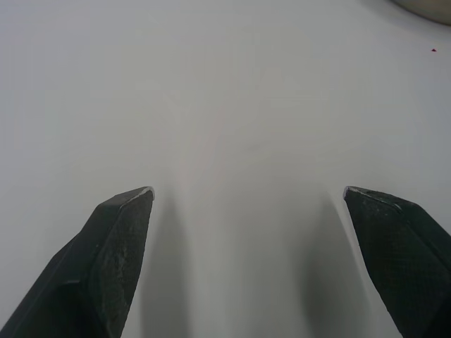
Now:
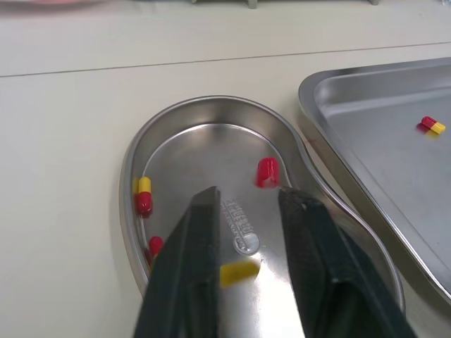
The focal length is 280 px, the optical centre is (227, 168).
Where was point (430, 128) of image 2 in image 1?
out of view
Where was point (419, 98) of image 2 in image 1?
out of view
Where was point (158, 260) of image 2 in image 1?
on the gripper
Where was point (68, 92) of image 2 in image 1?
out of view
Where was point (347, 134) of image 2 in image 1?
out of view
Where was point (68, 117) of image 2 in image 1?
out of view
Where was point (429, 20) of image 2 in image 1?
out of view
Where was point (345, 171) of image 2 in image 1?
out of view
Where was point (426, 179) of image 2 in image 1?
out of view
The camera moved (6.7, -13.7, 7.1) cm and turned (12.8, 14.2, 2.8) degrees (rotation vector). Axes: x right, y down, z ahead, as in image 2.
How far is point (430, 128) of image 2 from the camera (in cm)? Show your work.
In image 1: out of view, so can't triangulate
Depth by eye ≈ 23.9 cm
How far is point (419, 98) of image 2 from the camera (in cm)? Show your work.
In image 1: out of view, so can't triangulate
Depth by eye ≈ 27.1 cm
